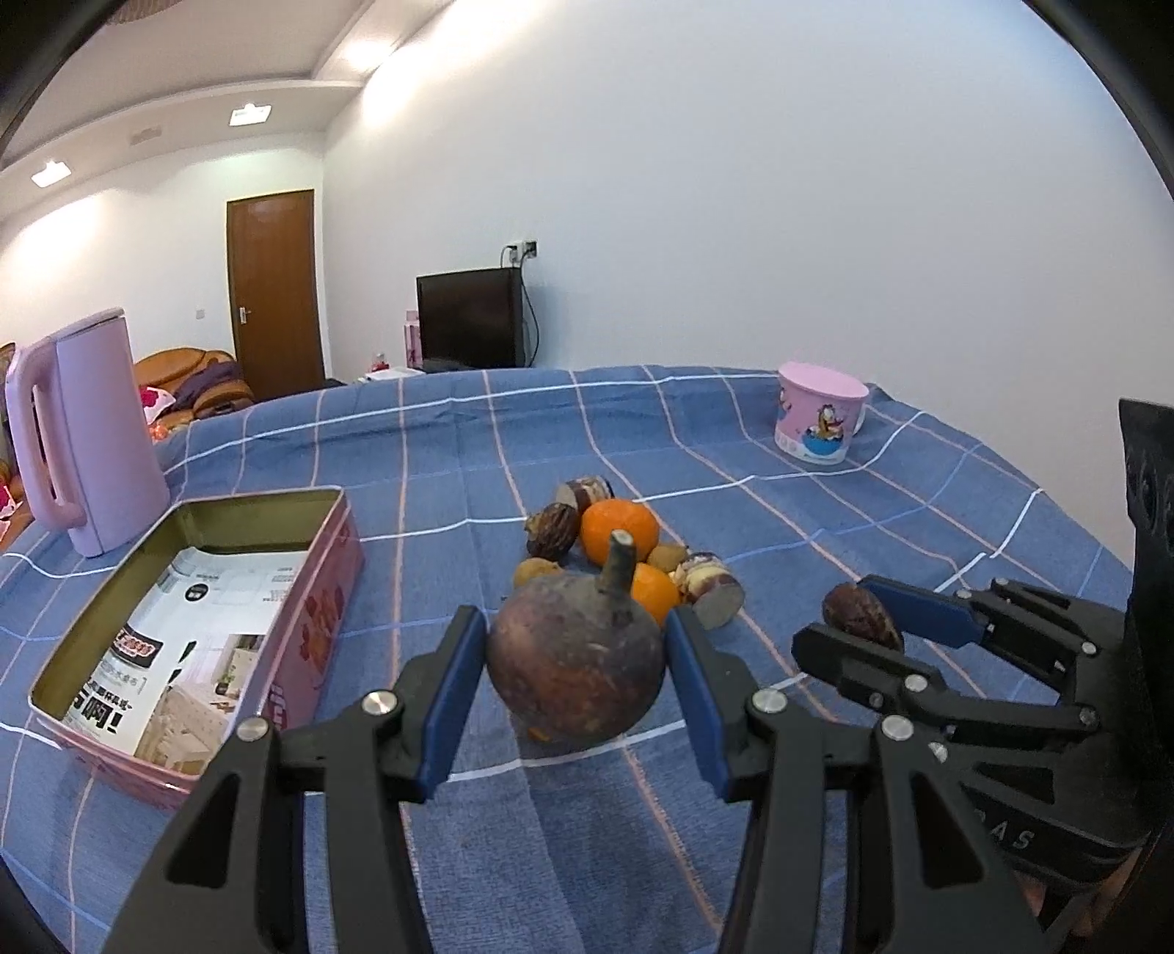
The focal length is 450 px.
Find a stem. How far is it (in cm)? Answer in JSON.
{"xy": [617, 574], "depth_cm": 10.8}
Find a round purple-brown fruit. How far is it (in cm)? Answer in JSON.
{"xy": [853, 610], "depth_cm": 12.4}
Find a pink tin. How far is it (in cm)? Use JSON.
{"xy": [821, 402], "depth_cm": 38.3}
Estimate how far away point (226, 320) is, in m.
2.828
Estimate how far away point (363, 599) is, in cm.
23.0
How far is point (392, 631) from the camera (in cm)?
20.9
